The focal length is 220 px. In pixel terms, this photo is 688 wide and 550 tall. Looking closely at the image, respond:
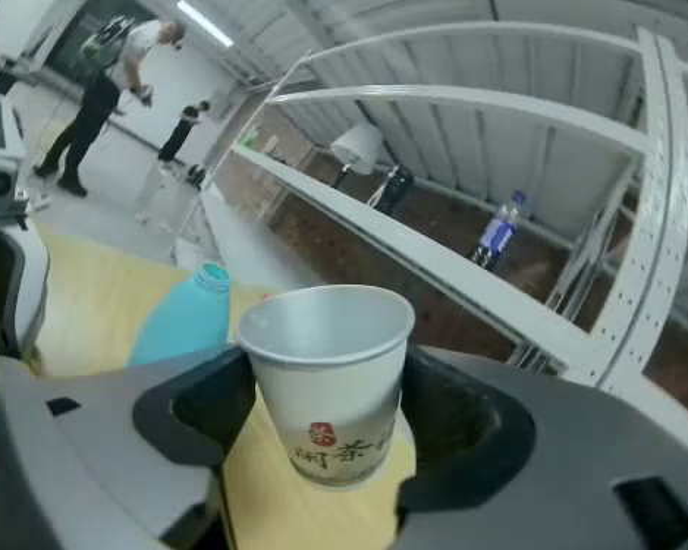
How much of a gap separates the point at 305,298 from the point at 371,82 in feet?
5.081

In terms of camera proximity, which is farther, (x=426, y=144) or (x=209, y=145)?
(x=209, y=145)

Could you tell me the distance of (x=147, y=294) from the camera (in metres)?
0.246

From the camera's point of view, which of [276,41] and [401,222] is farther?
[276,41]

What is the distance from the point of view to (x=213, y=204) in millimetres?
1288

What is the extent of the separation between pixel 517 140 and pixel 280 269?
42.20 inches

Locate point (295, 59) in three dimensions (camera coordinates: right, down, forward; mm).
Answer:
(-753, -3479, 2532)

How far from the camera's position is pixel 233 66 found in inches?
132.26

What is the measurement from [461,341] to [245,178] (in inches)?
110.66

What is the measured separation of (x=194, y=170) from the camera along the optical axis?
340.9 cm

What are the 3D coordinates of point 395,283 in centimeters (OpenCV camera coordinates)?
(25.8, 4.7, 111.9)

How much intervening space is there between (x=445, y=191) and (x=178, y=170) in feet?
15.090

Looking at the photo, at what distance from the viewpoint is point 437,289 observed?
3.256 ft

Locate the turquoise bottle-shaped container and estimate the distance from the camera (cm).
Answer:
(191,313), 13.2 cm

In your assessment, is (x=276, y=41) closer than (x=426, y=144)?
No

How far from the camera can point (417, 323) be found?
1.015 meters

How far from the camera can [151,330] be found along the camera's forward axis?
132mm

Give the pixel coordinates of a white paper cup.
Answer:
[327, 380]

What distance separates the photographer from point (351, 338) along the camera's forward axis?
108mm
